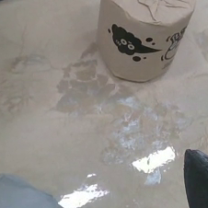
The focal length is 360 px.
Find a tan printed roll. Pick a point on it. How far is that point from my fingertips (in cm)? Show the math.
Where the fingertips would meet: pixel (80, 158), depth ≈ 14.8 cm
Tan printed roll: pixel (146, 22), depth ≈ 37.4 cm
Ahead = object depth - fingertip depth = 37.4 - 14.8 = 22.6 cm
Right of the fingertips ≈ 5.6 cm
Down from the fingertips ≈ -10.4 cm
Distance = √(ahead² + right² + down²) = √(22.6² + 5.6² + (-10.4)²) = 25.5 cm
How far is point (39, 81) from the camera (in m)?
0.45
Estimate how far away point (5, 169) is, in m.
0.39
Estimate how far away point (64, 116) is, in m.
0.43
